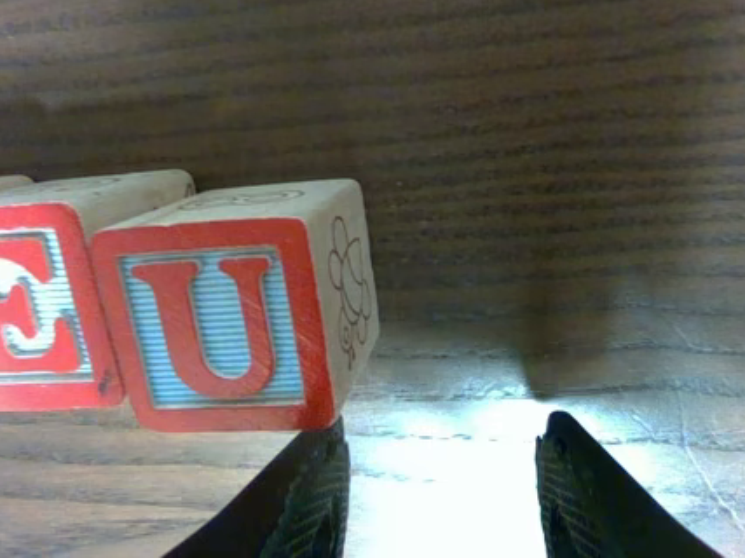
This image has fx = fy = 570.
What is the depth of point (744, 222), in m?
0.094
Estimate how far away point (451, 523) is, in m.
0.116
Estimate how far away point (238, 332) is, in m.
0.075
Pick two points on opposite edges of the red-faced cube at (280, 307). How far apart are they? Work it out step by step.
Actual size ≈ 3.9 cm
Opposite edges: (112, 328), (374, 296)
Apparent size = √((374 − 112)² + (328 − 296)²) = 264 px
